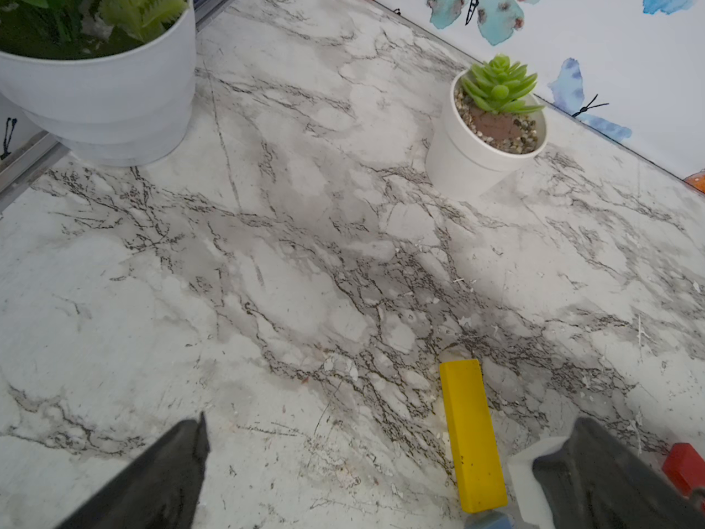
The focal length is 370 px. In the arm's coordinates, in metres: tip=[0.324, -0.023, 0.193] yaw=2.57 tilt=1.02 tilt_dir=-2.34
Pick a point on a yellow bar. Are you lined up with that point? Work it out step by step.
Yellow bar: at (475, 456)
Spot straight below the gripper: (296, 441)
Gap right in the picture ≈ 0.123 m
Gap up in the picture ≈ -0.009 m
Picture right, in the arm's axes = (cos(yaw), sin(yaw)) = (cos(2.57), sin(2.57)) = (-0.841, 0.541)
Picture up, in the arm's axes = (-sin(yaw), cos(yaw)) = (-0.541, -0.841)
Move = gap right × picture right + gap up × picture up = 0.123 × (-0.841, 0.541) + (-0.009) × (-0.541, -0.841) = (-0.099, 0.074) m
Goal = tip + move = (0.324, -0.023) + (-0.099, 0.074) = (0.225, 0.051) m
Distance to move = √((-0.099)² + 0.074²) = 0.124 m
Lined up (within 0.02 m)? 0.124 ≥ 0.02, so no
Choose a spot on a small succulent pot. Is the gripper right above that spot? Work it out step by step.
Small succulent pot: at (468, 166)
Spot straight below the gripper: (296, 441)
Gap right in the picture ≈ 0.118 m
Gap up in the picture ≈ 0.192 m
Picture right, in the arm's axes = (cos(yaw), sin(yaw)) = (cos(2.57), sin(2.57)) = (-0.841, 0.541)
Picture up, in the arm's axes = (-sin(yaw), cos(yaw)) = (-0.541, -0.841)
Move = gap right × picture right + gap up × picture up = 0.118 × (-0.841, 0.541) + 0.192 × (-0.541, -0.841) = (-0.203, -0.098) m
Goal = tip + move = (0.324, -0.023) + (-0.203, -0.098) = (0.121, -0.121) m
Distance to move = √((-0.203)² + (-0.098)²) = 0.225 m
Lined up (within 0.02 m)? 0.225 ≥ 0.02, so no
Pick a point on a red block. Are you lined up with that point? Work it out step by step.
Red block: at (685, 468)
Spot straight below the gripper: (296, 441)
Gap right in the picture ≈ 0.310 m
Gap up in the picture ≈ -0.017 m
Picture right, in the arm's axes = (cos(yaw), sin(yaw)) = (cos(2.57), sin(2.57)) = (-0.841, 0.541)
Picture up, in the arm's axes = (-sin(yaw), cos(yaw)) = (-0.541, -0.841)
Move = gap right × picture right + gap up × picture up = 0.310 × (-0.841, 0.541) + (-0.017) × (-0.541, -0.841) = (-0.252, 0.182) m
Goal = tip + move = (0.324, -0.023) + (-0.252, 0.182) = (0.072, 0.159) m
Distance to move = √((-0.252)² + 0.182²) = 0.311 m
Lined up (within 0.02 m)? 0.311 ≥ 0.02, so no
